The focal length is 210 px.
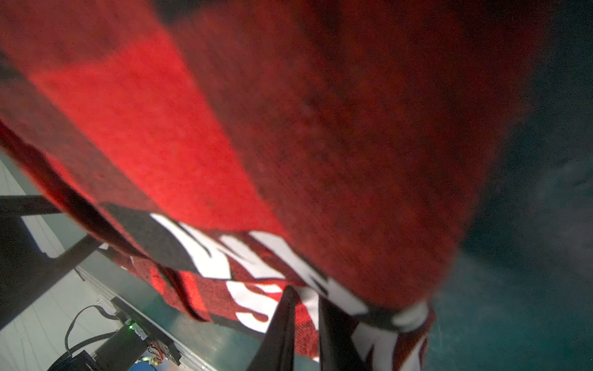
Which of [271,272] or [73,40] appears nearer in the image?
[73,40]

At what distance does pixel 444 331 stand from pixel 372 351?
3.6cm

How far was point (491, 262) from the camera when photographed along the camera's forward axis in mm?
70

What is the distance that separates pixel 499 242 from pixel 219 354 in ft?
1.10

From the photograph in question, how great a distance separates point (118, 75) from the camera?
0.159 feet

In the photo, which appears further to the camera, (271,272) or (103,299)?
(103,299)

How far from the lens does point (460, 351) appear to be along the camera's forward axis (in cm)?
9.3

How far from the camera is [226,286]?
0.13 metres

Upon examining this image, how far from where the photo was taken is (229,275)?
0.12m

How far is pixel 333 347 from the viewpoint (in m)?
0.07

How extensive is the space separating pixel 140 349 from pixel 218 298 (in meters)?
0.40

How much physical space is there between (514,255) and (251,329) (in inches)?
6.18

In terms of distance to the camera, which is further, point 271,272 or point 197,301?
point 197,301

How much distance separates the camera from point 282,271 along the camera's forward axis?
0.09 m

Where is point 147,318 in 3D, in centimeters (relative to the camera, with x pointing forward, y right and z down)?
(38.4, -28.3, 24.0)

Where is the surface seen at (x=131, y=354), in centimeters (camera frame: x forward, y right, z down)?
(37.5, -30.5, 29.5)

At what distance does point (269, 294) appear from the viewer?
11.4cm

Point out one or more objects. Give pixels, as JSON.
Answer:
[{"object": "lettered cloth", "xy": [289, 128]}]
